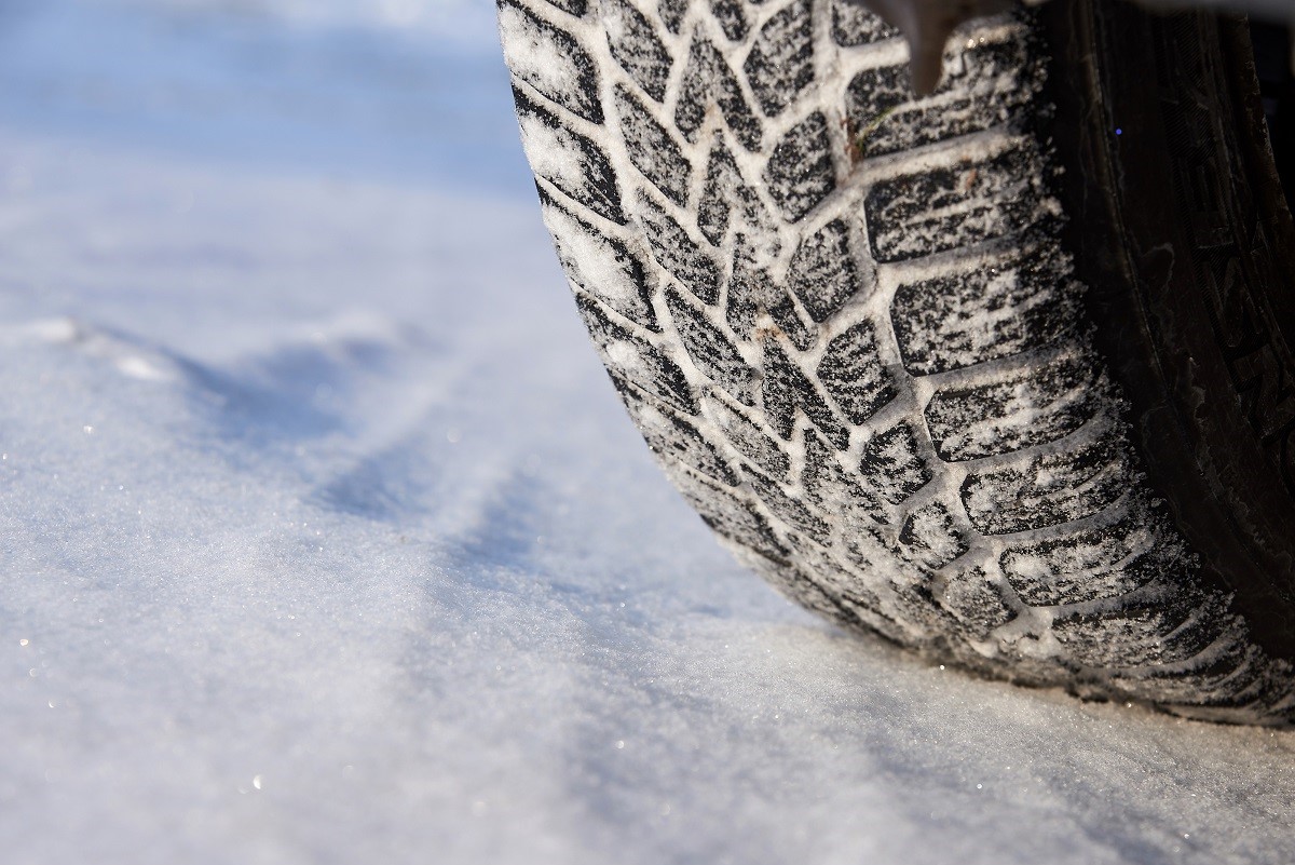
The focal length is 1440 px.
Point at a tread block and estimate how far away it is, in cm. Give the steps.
Position in the image: (985, 312)
Edge pixels: (896, 337), (1075, 286)
Size in the image = sqrt((1075 - 896)^2 + (337 - 286)^2) = 186 px
Real size: about 4.6 cm
Distance = focal length * real size / size in the image = 1440 * 4.6 / 186 = 35.6 cm
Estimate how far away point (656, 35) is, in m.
0.371
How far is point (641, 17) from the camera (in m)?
0.372
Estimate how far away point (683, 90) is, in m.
0.372
